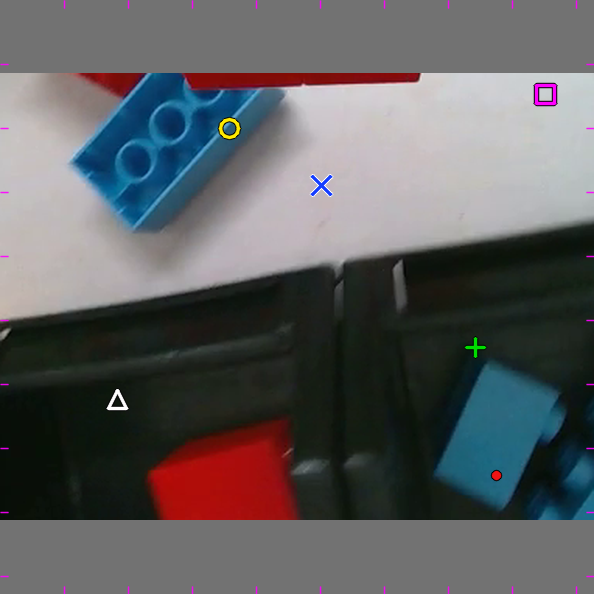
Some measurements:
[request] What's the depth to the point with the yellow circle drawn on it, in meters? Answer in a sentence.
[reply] In this image, the depth of the point with the yellow circle drawn on it is roughly 0.180 m.
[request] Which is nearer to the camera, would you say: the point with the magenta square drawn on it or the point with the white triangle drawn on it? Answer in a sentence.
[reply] From the camera's viewpoint, the closer of the point with the magenta square drawn on it and the point with the white triangle drawn on it is the point with the magenta square drawn on it.
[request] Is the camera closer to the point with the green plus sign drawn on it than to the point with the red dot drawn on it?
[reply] No
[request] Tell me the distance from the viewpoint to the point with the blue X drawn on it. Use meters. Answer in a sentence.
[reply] From the lens, the point with the blue X drawn on it is about 0.197 m away.
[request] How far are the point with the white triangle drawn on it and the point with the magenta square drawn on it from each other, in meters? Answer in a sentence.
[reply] As the crow flies, the point with the white triangle drawn on it to the point with the magenta square drawn on it is 0.171 m.
